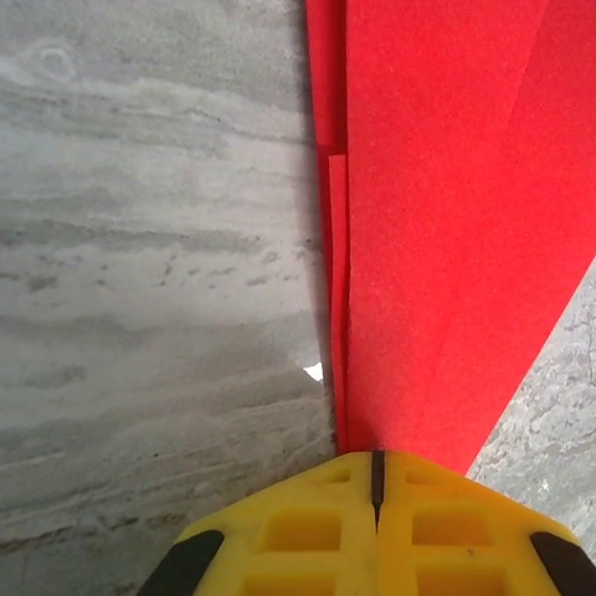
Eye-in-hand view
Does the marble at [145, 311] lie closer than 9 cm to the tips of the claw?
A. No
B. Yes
B.
